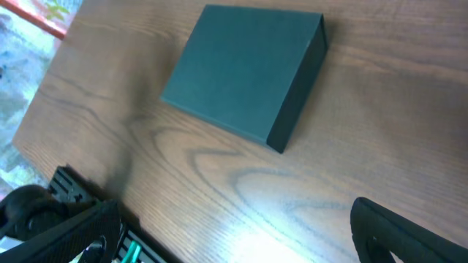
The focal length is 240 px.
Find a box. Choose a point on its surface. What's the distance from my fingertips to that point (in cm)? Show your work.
Where the fingertips would meet: at (231, 217), depth ~ 9.5 cm
Box: at (247, 69), depth ~ 32.7 cm
Ahead = object depth - fingertip depth = 32.7 - 9.5 = 23.2 cm
Right of the fingertips ~ 2.2 cm
Down from the fingertips ~ -12.0 cm
Distance = sqrt(ahead**2 + right**2 + down**2) = sqrt(23.2**2 + 2.2**2 + (-12.0)**2) = 26.2 cm
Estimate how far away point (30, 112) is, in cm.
77.0
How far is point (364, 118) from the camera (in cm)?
32.1
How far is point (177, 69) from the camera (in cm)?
38.9
